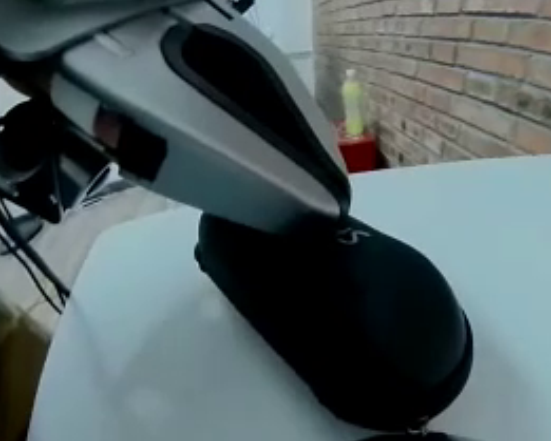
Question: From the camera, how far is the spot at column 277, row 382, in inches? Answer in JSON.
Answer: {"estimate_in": 5.5}

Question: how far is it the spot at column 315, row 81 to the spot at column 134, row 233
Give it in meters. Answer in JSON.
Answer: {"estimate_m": 2.315}

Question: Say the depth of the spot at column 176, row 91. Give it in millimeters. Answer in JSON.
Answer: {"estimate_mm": 105}

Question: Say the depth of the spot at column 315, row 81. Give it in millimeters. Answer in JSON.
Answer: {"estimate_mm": 2340}

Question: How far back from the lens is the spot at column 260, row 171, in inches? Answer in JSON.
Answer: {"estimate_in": 4.3}

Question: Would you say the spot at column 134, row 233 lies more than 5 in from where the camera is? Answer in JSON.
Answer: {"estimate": true}

